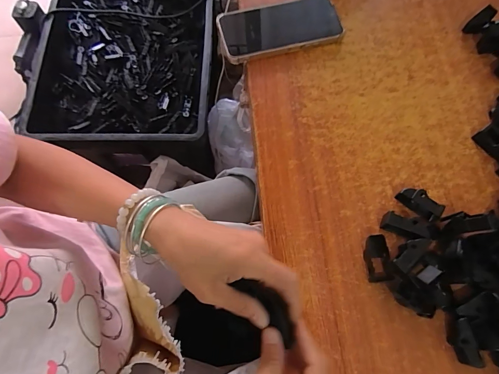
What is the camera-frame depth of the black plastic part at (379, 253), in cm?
34.0
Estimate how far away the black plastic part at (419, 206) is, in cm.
36.2
